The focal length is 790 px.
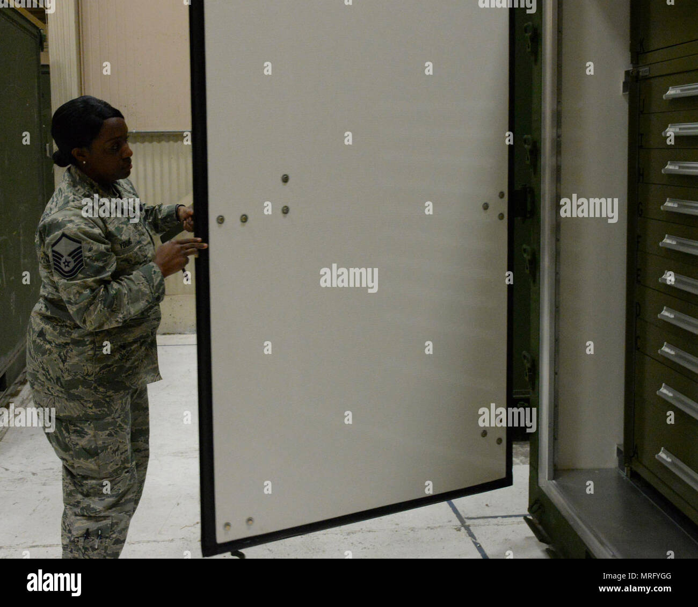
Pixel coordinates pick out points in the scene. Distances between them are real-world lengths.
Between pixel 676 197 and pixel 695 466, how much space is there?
0.91 m

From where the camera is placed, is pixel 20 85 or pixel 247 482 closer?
pixel 247 482

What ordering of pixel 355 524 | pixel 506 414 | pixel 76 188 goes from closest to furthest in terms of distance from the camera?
pixel 76 188, pixel 506 414, pixel 355 524

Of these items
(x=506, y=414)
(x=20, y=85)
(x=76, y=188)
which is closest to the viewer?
(x=76, y=188)

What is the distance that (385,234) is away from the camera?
2688mm

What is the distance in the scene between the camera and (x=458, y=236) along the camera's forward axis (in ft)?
9.19

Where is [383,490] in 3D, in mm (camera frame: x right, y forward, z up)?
(121, 2801, -660)

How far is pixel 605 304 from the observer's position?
3084 mm

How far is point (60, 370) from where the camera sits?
97.3 inches

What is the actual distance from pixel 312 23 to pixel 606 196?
1.31 metres

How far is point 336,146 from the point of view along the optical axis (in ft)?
8.48

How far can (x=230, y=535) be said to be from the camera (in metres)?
2.58

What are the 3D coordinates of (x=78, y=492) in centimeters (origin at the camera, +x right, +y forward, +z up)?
(-86, 253, -61)

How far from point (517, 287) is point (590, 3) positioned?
1.63 metres

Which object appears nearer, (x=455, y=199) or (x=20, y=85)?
(x=455, y=199)

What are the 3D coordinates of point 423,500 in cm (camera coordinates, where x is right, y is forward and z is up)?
(27, 287, -71)

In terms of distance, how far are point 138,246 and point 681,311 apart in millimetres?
1844

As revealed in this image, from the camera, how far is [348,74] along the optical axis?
2.57 meters

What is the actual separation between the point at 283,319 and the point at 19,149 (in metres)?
3.71

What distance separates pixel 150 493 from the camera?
385cm

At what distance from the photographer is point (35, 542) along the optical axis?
3297 millimetres

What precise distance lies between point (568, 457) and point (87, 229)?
2022 mm

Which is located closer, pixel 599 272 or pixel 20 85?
pixel 599 272
